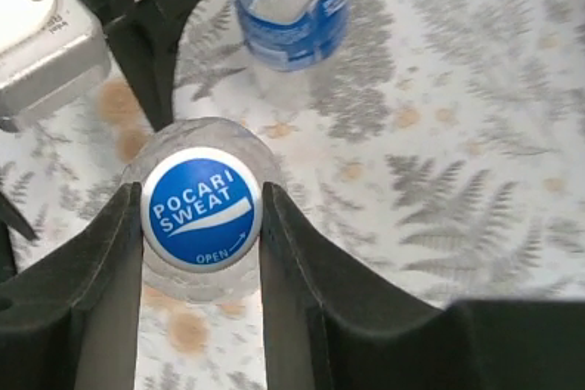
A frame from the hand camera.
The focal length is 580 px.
Operator: Centring the blue-topped white cap at (201, 197) horizontally in the frame: does it need to travel right or left?
Robot: right
Operator: what's the camera-frame offset from the blue label at (284, 46) to the blue-topped white cap at (201, 197) (left/right, up/down, forward/back)? I need it in centimetres.
Robot: 4.3 centimeters left / 5.9 centimeters down / 19.1 centimeters back
Operator: Looking at this image, is the blue-topped white cap at (201, 197) narrow enough for a gripper whose fingers open to 4.5 centimeters?
Robot: yes
